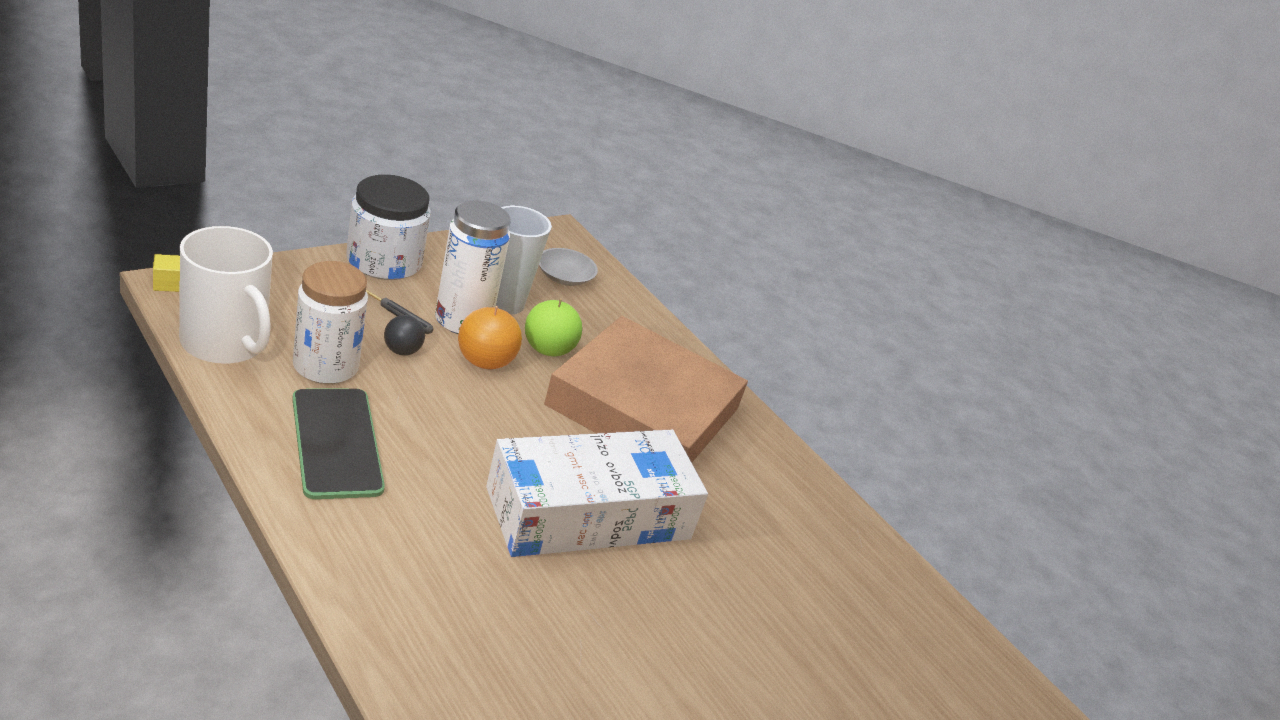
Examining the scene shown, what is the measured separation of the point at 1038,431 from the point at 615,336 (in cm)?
175.2

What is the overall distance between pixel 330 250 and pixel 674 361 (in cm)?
43.0

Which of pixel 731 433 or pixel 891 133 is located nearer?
pixel 731 433

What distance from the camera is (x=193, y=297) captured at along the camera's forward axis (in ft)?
3.52

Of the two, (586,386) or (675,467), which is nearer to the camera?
(675,467)

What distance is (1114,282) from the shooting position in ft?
11.38

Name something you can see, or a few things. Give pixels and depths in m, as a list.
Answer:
- jar (388, 227): 1.251 m
- ball (404, 335): 1.168 m

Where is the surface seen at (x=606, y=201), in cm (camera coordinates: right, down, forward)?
(-9.2, -43.4, 307.7)

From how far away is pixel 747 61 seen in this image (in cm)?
377.1

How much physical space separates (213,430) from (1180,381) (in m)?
2.75

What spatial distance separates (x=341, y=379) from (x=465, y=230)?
0.20 metres

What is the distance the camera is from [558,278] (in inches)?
53.46

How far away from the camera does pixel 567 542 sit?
1.02 metres

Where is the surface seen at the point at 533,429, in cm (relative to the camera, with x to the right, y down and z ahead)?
(-10.9, 7.1, 115.1)

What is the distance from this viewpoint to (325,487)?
100.5 centimetres

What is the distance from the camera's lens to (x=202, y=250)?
43.88 inches

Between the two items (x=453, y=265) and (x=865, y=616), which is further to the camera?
(x=453, y=265)

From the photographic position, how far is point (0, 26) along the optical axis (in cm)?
302.6
